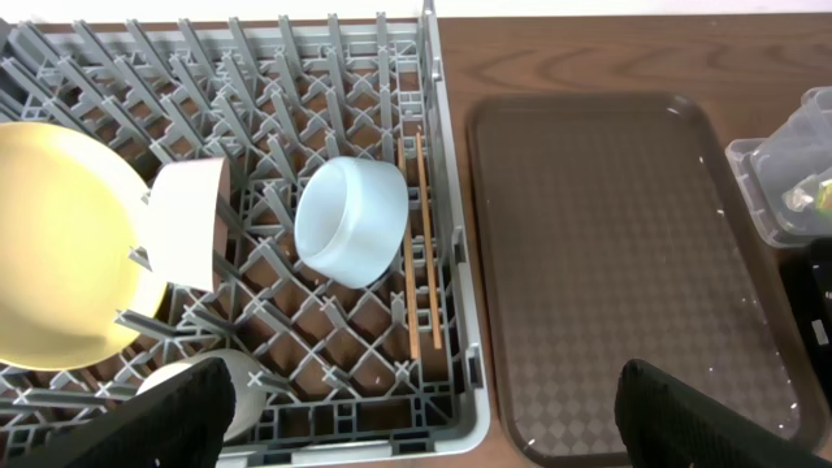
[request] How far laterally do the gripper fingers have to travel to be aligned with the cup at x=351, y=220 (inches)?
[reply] Approximately 2.0 in left.
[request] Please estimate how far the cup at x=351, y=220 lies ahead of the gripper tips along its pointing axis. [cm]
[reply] About 22.5 cm, forward only.
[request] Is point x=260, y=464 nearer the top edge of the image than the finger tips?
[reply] No.
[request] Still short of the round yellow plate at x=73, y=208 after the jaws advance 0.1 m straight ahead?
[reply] yes
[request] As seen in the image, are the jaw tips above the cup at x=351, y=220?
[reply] No.
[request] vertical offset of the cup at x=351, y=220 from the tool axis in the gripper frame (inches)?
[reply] The TCP, moving up or down in the end effector's frame to center on the cup at x=351, y=220, needs to go 2.4 in down.
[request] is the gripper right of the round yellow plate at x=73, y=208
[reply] yes
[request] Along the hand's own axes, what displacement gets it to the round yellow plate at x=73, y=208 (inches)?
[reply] Shift 11.1 in left, 2.3 in down and 9.6 in forward.
